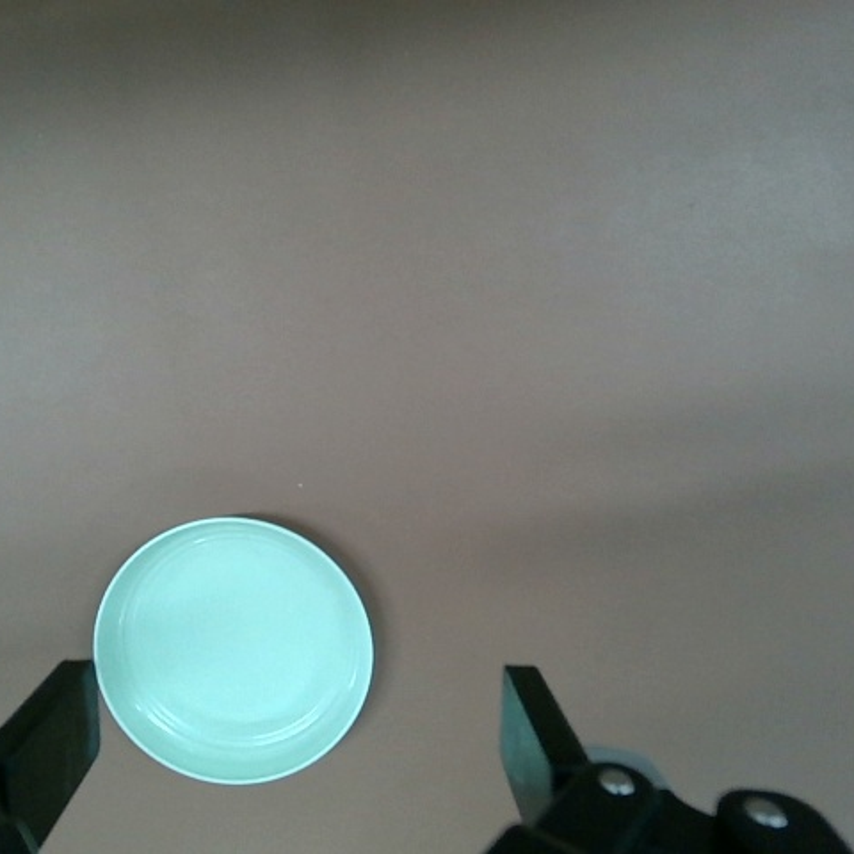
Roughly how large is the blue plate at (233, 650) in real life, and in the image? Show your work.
Actual size ≈ 19.9 cm
Edges: (95, 651), (372, 651)
Size in the image = 372 − 95 = 277 px
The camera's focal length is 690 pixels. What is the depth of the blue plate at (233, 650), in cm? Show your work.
Depth = focal length × actual size ÷ size in the image = 690 × 19.9 ÷ 277 = 49.6 cm
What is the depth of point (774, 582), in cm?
48.9
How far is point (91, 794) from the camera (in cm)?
53.2
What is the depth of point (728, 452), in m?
0.481
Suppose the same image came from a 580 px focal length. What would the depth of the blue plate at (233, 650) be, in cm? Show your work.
Depth = focal length × actual size ÷ size in the image = 580 × 19.9 ÷ 277 = 41.7 cm
